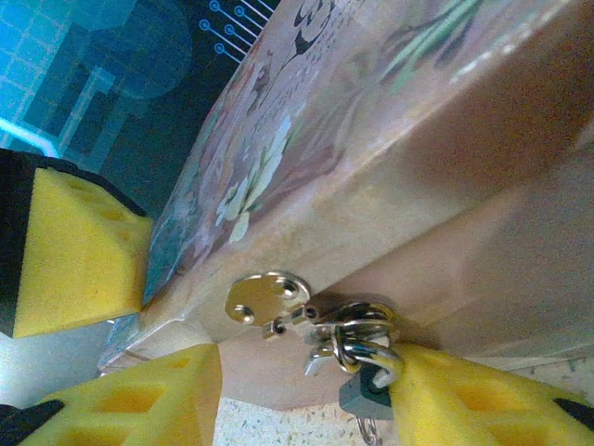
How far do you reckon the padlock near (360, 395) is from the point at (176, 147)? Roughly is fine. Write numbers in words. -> sixty-five centimetres
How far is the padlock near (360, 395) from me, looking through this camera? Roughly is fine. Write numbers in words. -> nine centimetres
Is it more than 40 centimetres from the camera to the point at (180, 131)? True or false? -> true
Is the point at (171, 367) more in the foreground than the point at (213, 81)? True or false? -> true
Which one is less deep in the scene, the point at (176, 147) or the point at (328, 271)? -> the point at (328, 271)
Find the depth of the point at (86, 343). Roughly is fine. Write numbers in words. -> sixty-eight centimetres
